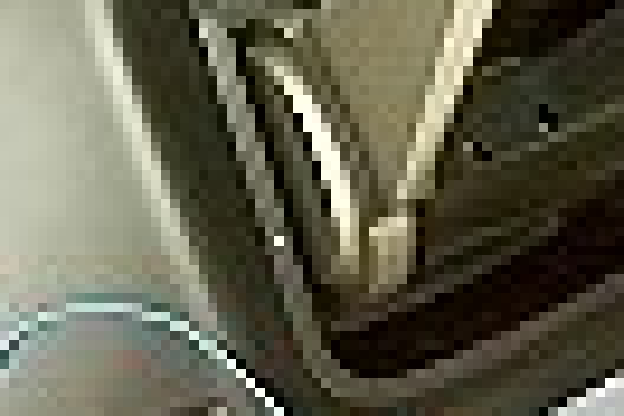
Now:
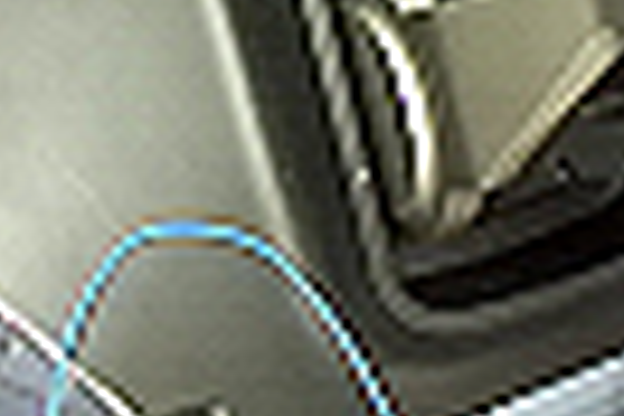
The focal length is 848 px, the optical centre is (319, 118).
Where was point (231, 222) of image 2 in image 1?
[137, 297]
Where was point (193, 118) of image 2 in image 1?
[93, 184]
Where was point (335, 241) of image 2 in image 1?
[259, 310]
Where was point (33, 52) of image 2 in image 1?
out of view
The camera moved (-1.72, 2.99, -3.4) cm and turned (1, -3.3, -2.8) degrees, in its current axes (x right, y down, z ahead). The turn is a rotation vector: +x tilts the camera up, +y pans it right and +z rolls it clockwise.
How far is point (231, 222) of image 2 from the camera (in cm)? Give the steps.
In image 1: (137, 297)
Lens distortion: small
With the camera's turn undone = (137, 297) rotated by (-1, 3.3, 2.8) degrees = (178, 303)
Shift in y = 303 - 222 = 81 px
Pixels from centre = 303 - 118 = 185 px
Depth = (focal length × move down - pixels from centre × move ahead) / shift = (848 × 2.99 - 185 × (-3.4)) / 81 = (2535.52 - (-629)) / 81 = 3164.52 / 81 = 39.1 cm
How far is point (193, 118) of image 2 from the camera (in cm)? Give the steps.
In image 1: (93, 184)
Lens distortion: small
With the camera's turn undone = (93, 184) rotated by (-1, 3.3, 2.8) degrees = (141, 188)
Shift in y = 188 - 118 = 70 px
Pixels from centre = 188 - 118 = 70 px
Depth = (focal length × move down - pixels from centre × move ahead) / shift = (848 × 2.99 - 70 × (-3.4)) / 70 = (2535.52 - (-238)) / 70 = 2773.52 / 70 = 39.6 cm
